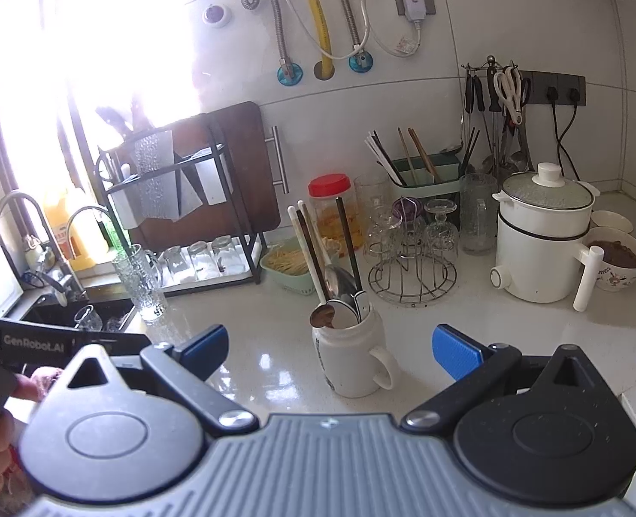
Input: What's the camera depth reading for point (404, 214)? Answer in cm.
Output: 54.4 centimeters
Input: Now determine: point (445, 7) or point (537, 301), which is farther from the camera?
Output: point (445, 7)
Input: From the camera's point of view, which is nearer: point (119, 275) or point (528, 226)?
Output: point (528, 226)
